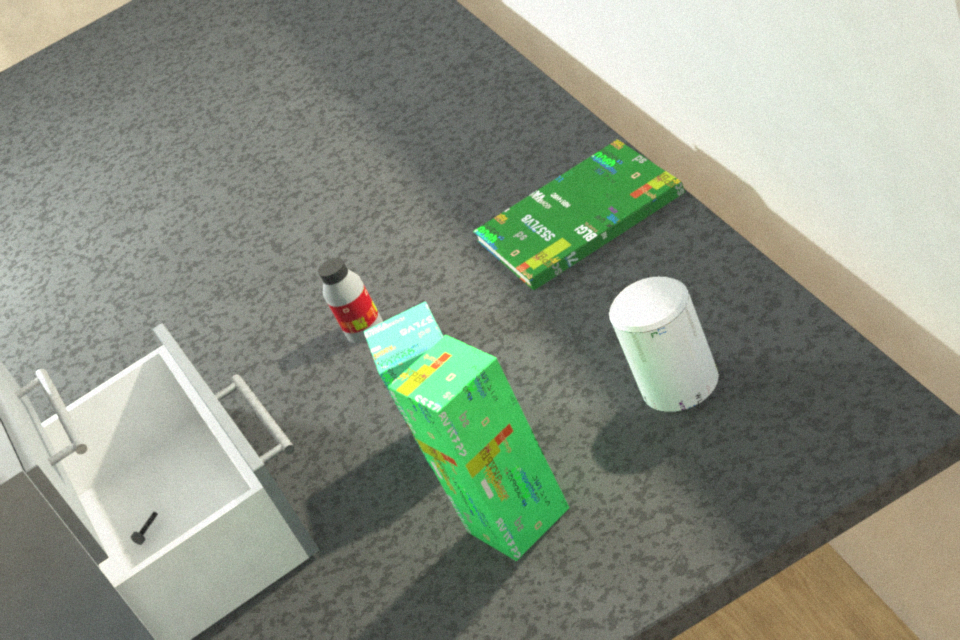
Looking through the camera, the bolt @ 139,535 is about 155cm away.
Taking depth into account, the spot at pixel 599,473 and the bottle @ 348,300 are 39cm apart.
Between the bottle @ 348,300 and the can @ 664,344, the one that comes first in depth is the can.
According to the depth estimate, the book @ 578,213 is 171cm from the camera.
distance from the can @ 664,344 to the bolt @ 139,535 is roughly 57cm
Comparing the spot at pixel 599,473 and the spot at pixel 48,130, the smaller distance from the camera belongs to the spot at pixel 599,473.
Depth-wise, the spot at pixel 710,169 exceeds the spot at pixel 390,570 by 36cm.
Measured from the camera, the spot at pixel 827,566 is 218cm away.
